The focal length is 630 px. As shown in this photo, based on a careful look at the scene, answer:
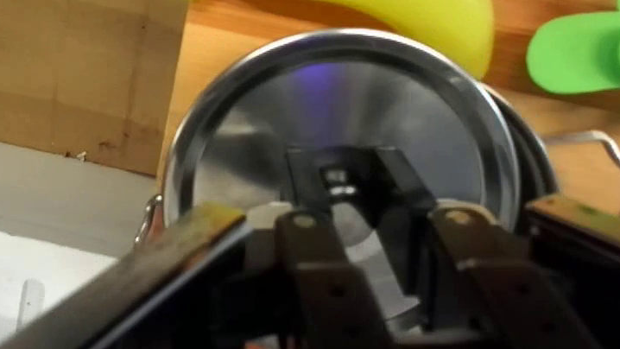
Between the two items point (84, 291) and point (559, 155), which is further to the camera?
point (559, 155)

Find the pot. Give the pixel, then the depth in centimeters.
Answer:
(534, 160), 19.7 centimeters

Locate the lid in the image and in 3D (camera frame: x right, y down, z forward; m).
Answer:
[255, 115], at (-0.016, -0.018, 0.187)

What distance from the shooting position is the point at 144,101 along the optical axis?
1.083ft

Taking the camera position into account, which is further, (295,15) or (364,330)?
(295,15)

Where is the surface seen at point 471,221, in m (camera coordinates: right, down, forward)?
(0.033, 0.009, 0.134)

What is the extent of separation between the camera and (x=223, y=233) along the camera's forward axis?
11.8 centimetres

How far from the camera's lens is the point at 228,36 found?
0.700ft

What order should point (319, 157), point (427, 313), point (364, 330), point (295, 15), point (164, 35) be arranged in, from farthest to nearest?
point (164, 35)
point (295, 15)
point (319, 157)
point (427, 313)
point (364, 330)

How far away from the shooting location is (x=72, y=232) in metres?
0.242

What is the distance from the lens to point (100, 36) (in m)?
0.321

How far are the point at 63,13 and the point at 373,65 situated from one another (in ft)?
0.676

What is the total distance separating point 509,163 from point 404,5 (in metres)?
0.055

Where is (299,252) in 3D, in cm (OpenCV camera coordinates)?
(-0.2, 1.4, 11.6)

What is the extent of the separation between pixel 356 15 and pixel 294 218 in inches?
4.03

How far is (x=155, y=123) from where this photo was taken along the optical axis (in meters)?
0.333

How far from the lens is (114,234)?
249 mm

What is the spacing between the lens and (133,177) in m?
0.330

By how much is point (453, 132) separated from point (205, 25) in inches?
3.52
